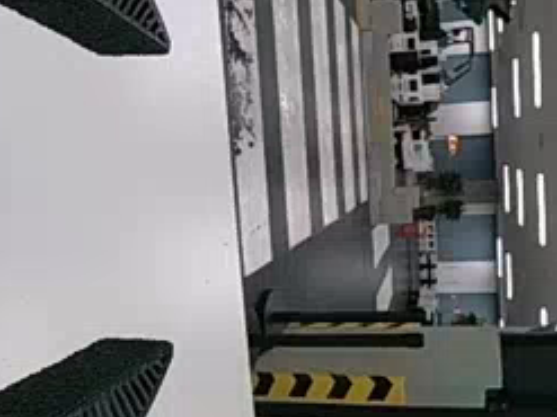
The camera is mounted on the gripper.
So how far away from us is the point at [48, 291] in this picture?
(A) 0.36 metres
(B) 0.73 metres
A

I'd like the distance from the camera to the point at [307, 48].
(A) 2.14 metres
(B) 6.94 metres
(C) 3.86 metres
C

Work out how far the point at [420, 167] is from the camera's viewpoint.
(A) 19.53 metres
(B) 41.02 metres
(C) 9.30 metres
C

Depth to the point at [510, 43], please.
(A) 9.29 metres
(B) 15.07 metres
A

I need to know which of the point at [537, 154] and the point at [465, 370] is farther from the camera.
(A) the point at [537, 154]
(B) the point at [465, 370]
A

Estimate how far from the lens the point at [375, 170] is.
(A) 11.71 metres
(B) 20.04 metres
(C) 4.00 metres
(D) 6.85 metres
D

